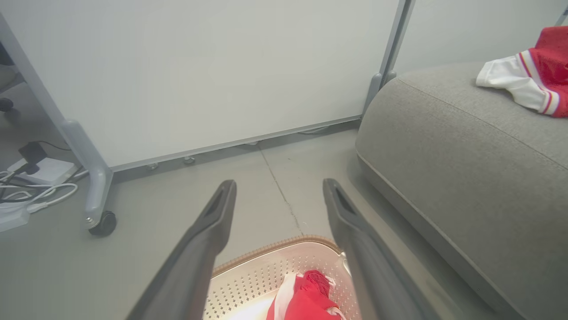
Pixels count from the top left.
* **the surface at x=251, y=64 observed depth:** 0.586 meters
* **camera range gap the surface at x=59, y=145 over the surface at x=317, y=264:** 0.421 meters
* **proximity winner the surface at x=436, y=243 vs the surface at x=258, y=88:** the surface at x=436, y=243
